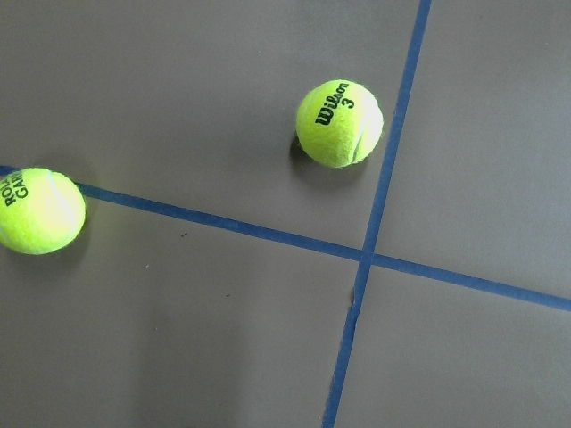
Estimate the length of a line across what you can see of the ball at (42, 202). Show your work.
Actual size ≈ 6.5 cm
Endpoints: (42, 168), (42, 253)
Apparent size = 253 − 168 = 85 px
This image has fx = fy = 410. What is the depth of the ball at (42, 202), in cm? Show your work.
Distance from the camera = focal length × actual size ÷ apparent size = 410 × 6.5 ÷ 85 = 31.4 cm
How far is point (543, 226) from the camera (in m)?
0.36
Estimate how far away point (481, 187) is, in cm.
36.7
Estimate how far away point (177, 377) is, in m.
0.35
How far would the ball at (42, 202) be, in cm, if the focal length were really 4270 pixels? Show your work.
Distance from the camera = focal length × actual size ÷ apparent size = 4270 × 6.5 ÷ 85 = 326.5 cm
